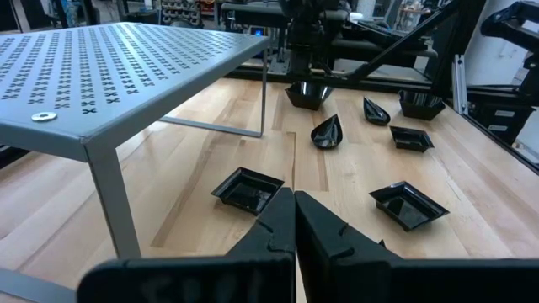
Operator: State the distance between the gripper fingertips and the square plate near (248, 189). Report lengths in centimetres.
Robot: 22.2
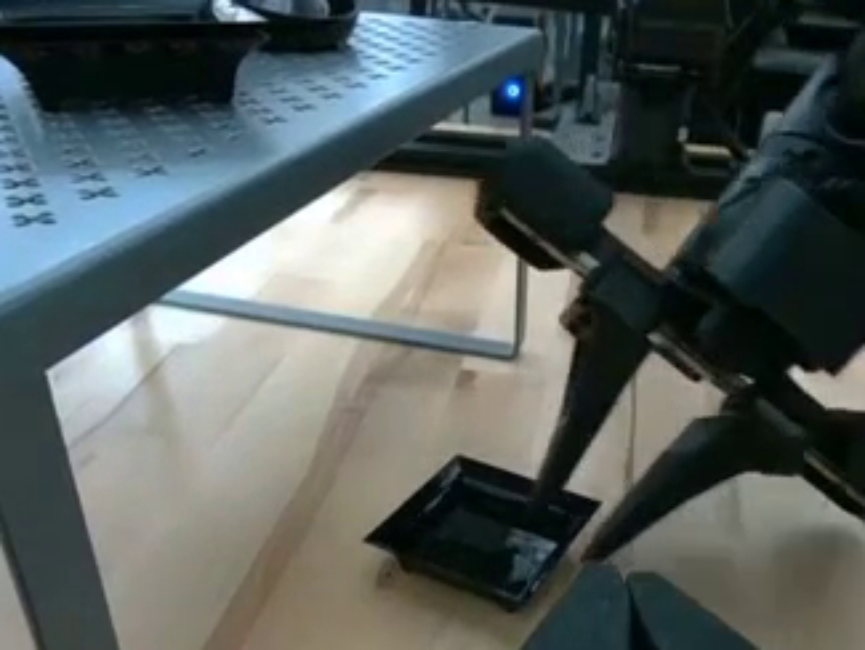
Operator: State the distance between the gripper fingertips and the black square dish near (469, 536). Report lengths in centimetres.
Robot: 23.8
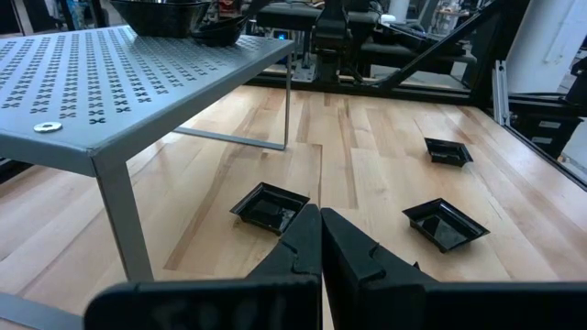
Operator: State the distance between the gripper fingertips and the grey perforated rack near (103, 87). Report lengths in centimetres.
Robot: 16.3
